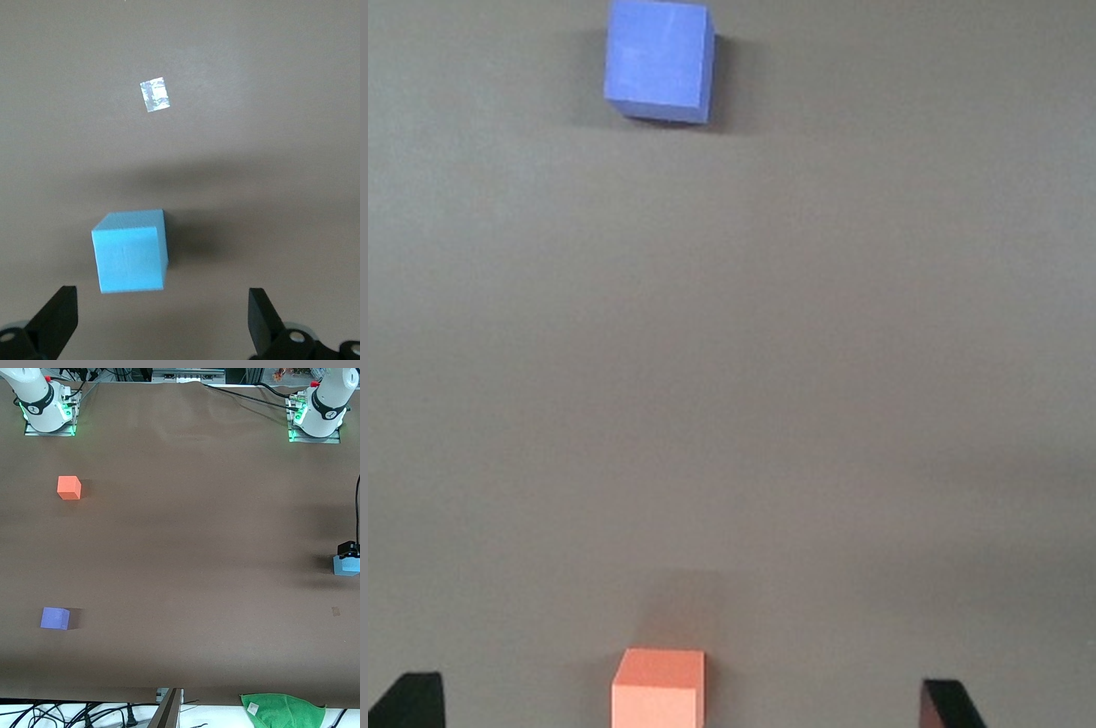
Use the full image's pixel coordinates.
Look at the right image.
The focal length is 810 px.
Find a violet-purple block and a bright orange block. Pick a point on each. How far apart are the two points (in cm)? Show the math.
Violet-purple block: pixel (659, 56), depth ≈ 49.2 cm
Bright orange block: pixel (659, 707), depth ≈ 57.0 cm
Difference in the image plane ≈ 42.8 cm
Depth difference = 57.0 - 49.2 = 7.8 cm
Distance = sqrt(difference in the image plane^2 + depth difference^2) = sqrt(42.8^2 + 7.8^2) = 43.5 cm
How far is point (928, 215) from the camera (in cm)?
55.9
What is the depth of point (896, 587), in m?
0.606
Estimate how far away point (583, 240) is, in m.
0.571
